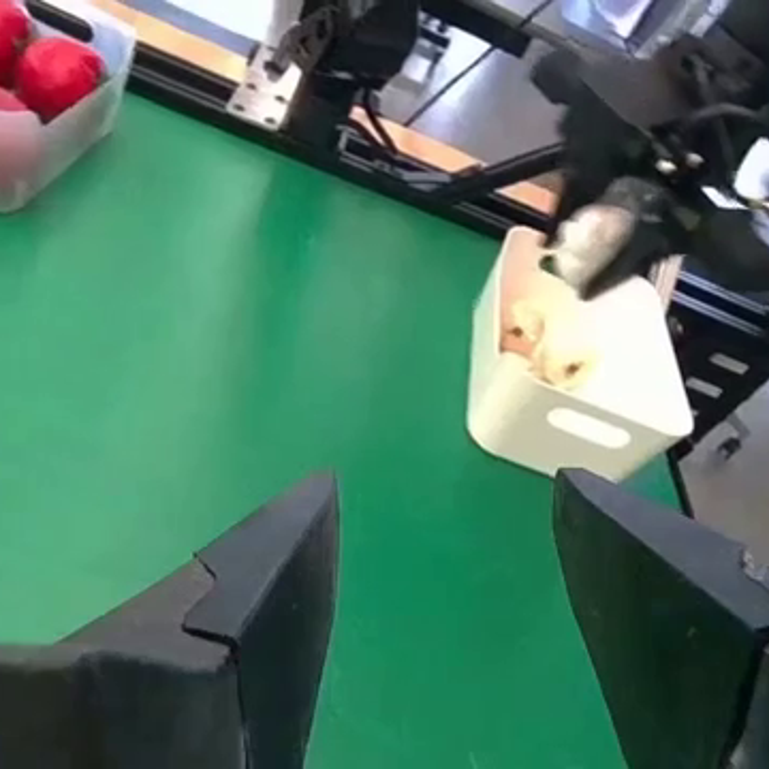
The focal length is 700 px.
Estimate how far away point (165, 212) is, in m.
0.54
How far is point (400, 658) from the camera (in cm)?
37.1
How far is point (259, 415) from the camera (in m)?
0.44
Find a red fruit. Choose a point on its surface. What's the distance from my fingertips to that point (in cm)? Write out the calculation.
Where the fingertips would meet: at (448, 513), depth ≈ 11.0 cm
Red fruit: at (58, 65), depth ≈ 50.3 cm
Ahead = object depth − fingertip depth = 50.3 − 11.0 = 39.3 cm
Right of the fingertips ≈ -24.9 cm
Down from the fingertips ≈ -25.9 cm
Distance = √(ahead² + right² + down²) = √(39.3² + (-24.9)² + (-25.9)²) = 53.2 cm
